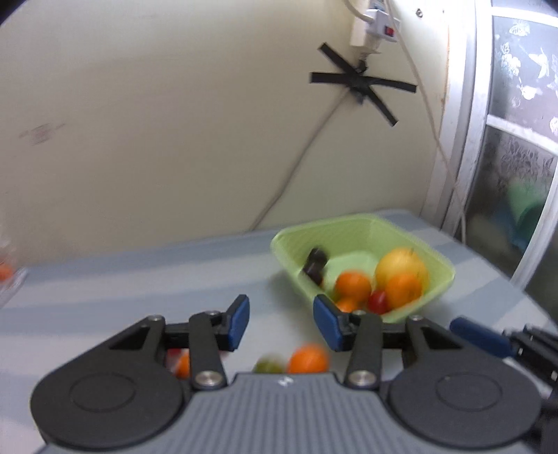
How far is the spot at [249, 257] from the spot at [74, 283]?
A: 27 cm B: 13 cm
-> A
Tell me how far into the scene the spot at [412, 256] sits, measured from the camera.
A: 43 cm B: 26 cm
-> B
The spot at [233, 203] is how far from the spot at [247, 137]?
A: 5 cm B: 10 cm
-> B
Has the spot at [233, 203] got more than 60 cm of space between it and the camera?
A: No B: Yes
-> A
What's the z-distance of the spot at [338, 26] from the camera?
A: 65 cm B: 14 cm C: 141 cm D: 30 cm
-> D
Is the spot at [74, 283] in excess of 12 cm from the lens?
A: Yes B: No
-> A
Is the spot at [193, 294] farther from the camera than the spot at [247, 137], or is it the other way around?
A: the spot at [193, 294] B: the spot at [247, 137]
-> B
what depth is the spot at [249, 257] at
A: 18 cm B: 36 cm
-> B
